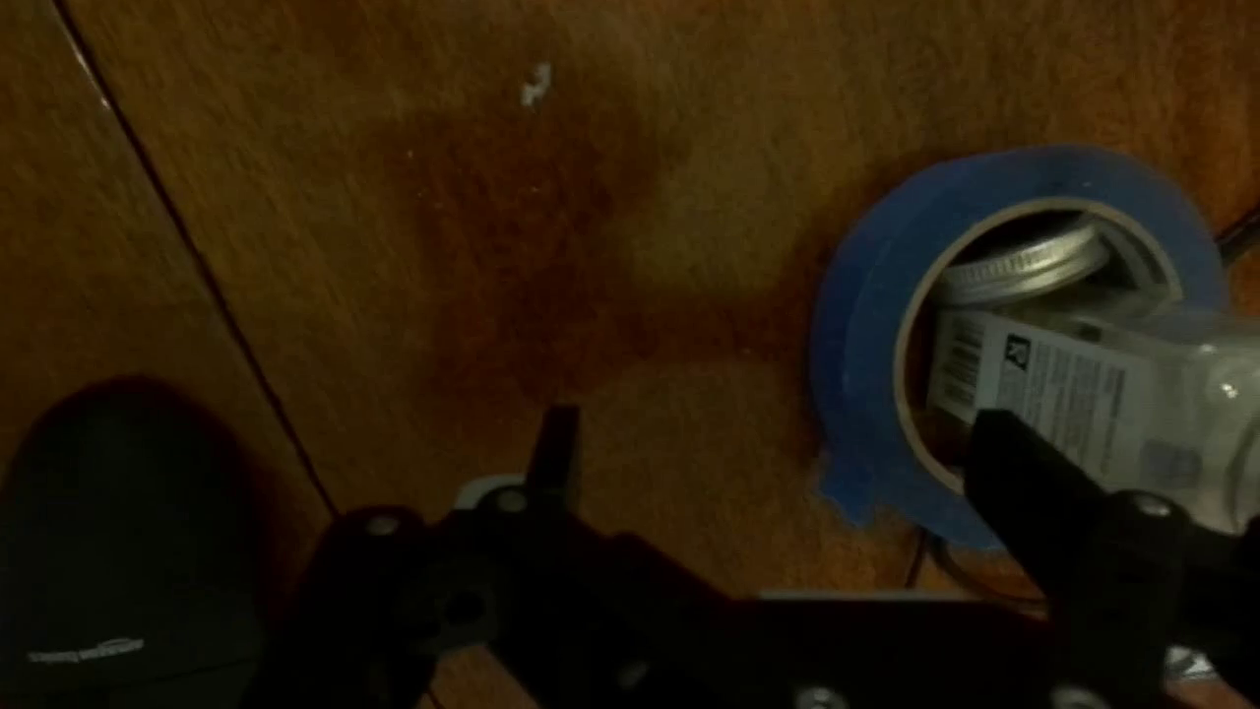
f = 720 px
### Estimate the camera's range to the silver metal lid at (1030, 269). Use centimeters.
17.1 cm

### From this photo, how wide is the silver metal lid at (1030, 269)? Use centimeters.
1.2 cm

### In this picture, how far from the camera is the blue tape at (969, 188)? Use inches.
7.0 in

